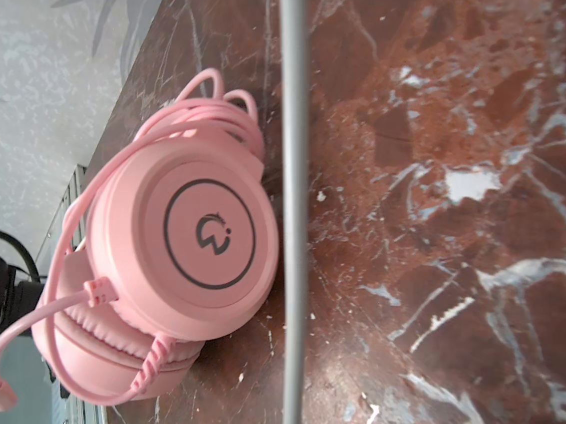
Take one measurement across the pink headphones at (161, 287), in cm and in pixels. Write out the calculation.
Physical span ≈ 8.8 cm
Edge pixels: (72, 204), (215, 337)
Span in the image = √((215 - 72)² + (337 - 204)²) = 195 px
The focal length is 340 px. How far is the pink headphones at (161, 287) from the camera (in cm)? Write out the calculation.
Depth = focal length · physical span / span in the image = 340 · 8.8 / 195 = 15.3 cm
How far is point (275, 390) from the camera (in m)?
0.189
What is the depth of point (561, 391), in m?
0.108
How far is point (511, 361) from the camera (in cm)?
11.8
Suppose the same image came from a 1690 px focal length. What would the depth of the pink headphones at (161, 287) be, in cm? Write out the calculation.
Depth = focal length · physical span / span in the image = 1690 · 8.8 / 195 = 76.3 cm
